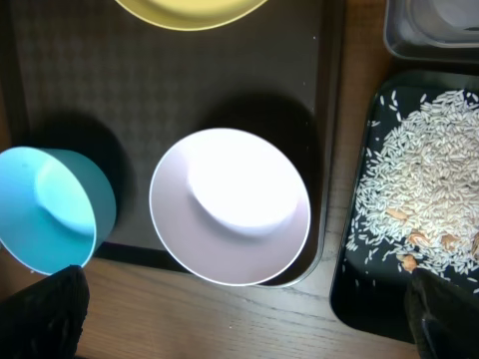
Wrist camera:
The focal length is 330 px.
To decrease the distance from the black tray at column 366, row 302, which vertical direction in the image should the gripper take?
down
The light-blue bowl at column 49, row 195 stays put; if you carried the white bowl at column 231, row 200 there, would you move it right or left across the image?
left
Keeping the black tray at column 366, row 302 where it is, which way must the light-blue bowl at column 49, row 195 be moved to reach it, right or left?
right
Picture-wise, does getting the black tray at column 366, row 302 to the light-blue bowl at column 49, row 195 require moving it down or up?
up
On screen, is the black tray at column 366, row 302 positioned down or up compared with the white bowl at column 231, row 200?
down
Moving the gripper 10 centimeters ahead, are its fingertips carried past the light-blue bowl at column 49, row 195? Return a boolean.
false
